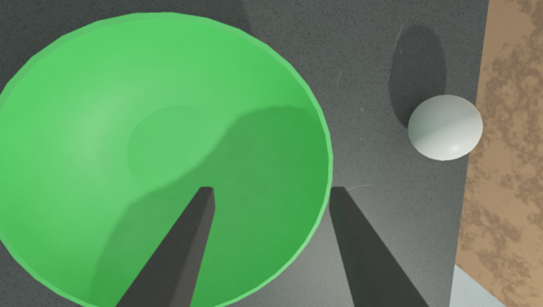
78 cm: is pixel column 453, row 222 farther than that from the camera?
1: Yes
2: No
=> 2
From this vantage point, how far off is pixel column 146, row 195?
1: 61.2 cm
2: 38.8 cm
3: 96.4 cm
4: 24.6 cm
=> 4
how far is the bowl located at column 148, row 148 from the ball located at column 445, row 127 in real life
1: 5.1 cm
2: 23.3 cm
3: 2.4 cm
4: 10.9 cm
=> 2
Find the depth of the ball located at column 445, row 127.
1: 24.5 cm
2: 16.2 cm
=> 1
